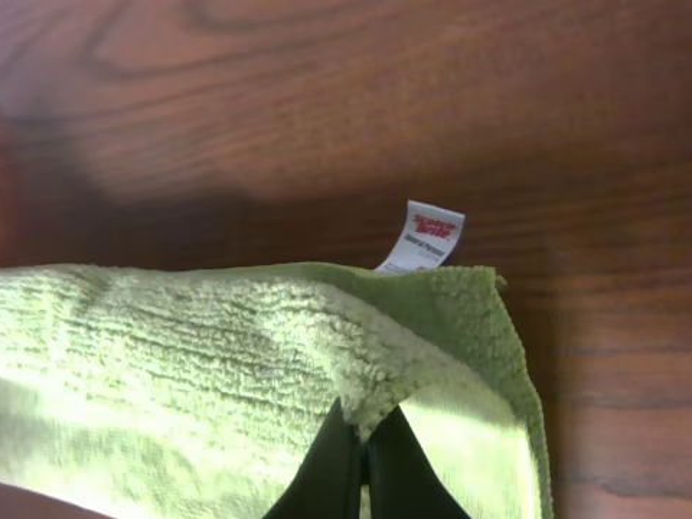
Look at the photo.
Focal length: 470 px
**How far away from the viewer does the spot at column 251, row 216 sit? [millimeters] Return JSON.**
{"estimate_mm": 217}

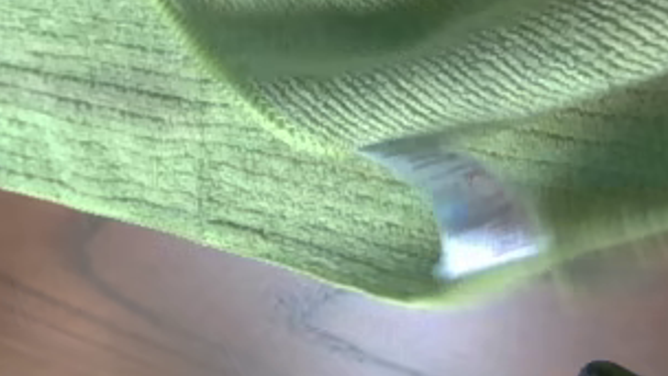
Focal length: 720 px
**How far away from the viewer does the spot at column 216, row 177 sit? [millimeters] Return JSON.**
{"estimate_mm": 233}

